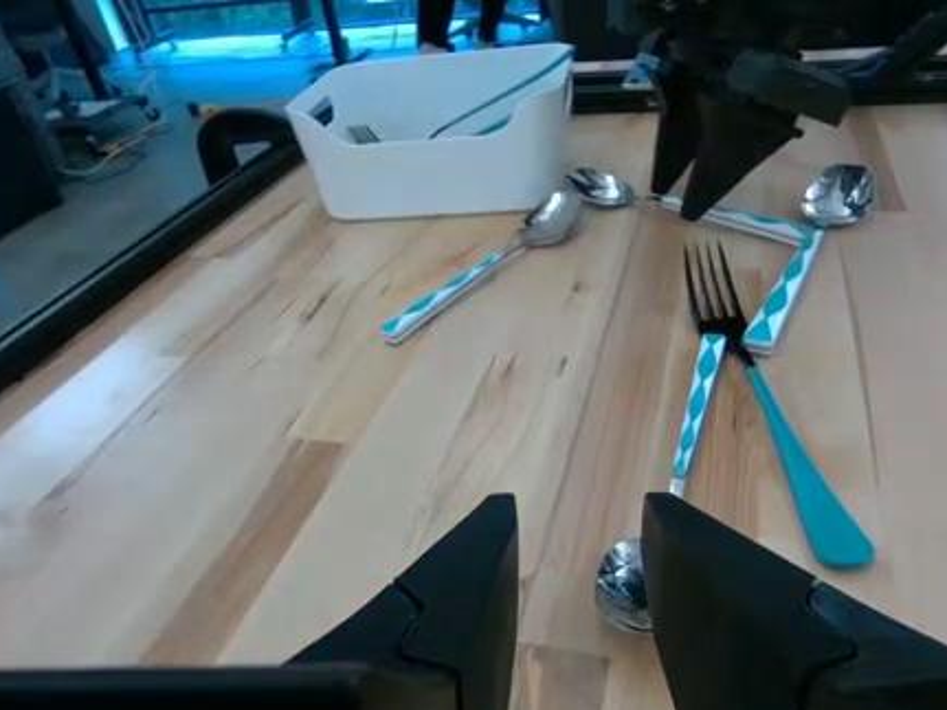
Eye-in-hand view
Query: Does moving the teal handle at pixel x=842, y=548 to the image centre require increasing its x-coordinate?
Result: no
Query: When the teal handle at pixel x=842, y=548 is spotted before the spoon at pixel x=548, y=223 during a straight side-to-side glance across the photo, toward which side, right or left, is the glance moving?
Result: left
